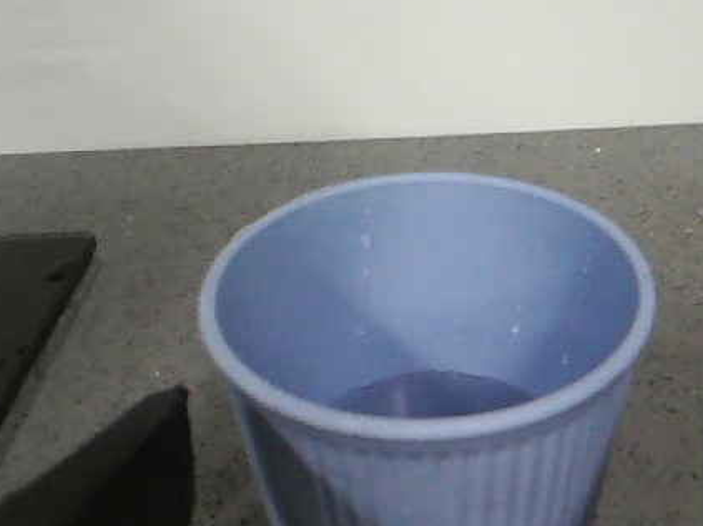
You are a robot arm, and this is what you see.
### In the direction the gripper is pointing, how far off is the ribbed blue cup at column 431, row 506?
7 millimeters

